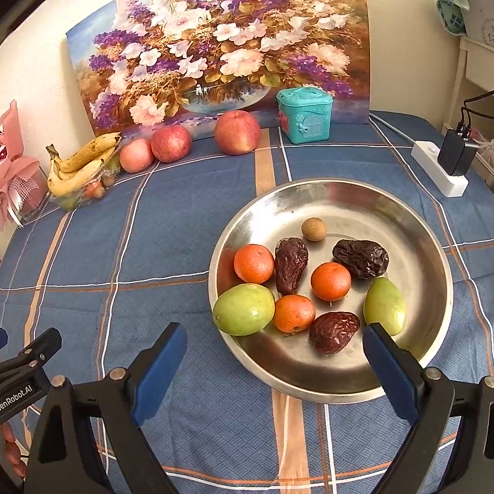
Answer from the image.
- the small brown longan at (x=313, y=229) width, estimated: 0.027 metres
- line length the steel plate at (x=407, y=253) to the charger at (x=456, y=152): 0.185 metres
